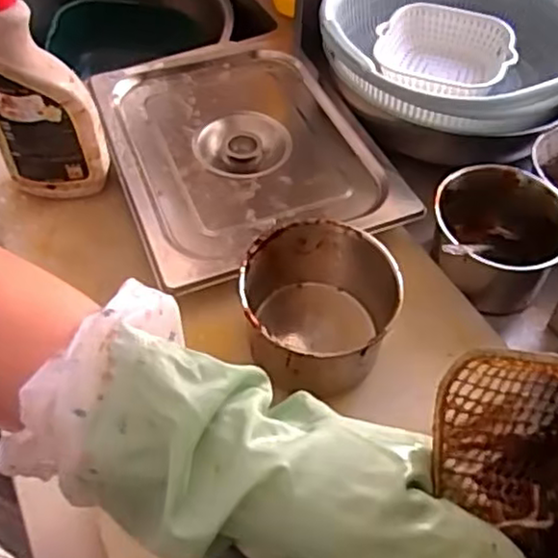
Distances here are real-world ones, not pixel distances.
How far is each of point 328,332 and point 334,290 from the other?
0.040 meters

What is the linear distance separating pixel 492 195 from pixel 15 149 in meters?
0.461

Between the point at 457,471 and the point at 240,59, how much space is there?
0.597m

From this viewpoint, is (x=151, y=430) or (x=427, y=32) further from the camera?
(x=427, y=32)

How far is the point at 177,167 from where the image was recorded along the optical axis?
0.665 meters

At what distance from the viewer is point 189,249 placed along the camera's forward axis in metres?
0.616

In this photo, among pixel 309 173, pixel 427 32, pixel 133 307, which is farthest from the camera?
pixel 427 32

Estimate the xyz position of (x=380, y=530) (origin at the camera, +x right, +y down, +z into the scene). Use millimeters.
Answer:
(37, 88, 268)

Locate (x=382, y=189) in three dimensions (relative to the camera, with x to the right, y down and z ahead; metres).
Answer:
(0.103, -0.093, 0.661)

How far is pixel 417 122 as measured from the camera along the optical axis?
671mm

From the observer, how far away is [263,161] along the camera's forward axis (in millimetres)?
710

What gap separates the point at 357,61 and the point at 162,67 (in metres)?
0.249

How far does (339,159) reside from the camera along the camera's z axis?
70.0cm

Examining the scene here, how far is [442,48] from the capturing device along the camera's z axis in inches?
31.63

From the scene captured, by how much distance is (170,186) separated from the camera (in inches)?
25.79

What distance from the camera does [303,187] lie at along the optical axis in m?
0.666

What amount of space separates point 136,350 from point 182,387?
25 millimetres

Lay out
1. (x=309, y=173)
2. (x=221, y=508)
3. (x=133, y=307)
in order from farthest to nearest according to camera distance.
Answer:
(x=309, y=173)
(x=133, y=307)
(x=221, y=508)

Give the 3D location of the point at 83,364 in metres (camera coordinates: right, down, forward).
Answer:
(-0.084, 0.033, 0.301)

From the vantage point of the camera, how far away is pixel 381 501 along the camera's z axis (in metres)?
0.272

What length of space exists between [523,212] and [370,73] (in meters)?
0.205

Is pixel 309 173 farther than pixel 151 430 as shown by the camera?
Yes
